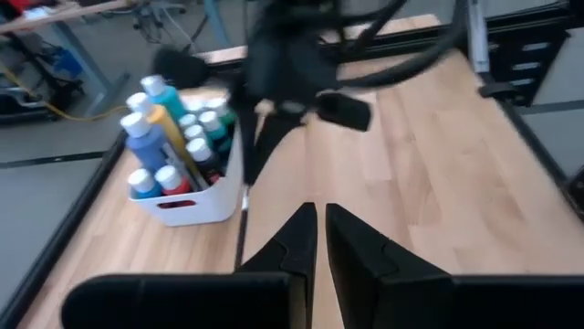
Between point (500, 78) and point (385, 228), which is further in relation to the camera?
point (500, 78)

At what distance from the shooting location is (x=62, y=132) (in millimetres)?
2476

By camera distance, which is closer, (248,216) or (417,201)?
(417,201)

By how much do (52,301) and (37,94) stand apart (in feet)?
9.269

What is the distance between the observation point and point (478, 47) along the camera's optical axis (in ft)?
1.892

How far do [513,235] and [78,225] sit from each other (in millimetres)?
651

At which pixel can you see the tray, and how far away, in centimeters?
(197, 206), 41.3 centimeters

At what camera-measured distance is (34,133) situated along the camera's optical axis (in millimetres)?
2538

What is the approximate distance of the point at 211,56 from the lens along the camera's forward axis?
0.837 meters

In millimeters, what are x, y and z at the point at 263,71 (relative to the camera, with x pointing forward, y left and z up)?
(206, 22, 67)

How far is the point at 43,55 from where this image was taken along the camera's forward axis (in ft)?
8.758

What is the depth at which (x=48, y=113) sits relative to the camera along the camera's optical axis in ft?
8.397

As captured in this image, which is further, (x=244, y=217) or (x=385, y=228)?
(x=244, y=217)

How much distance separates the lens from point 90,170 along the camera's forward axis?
205.3cm

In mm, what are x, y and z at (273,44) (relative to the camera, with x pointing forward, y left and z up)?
(229, 16, 96)

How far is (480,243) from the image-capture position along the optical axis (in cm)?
35.6

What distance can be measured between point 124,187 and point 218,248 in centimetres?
25.3

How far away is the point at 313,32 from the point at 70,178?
238.4 centimetres
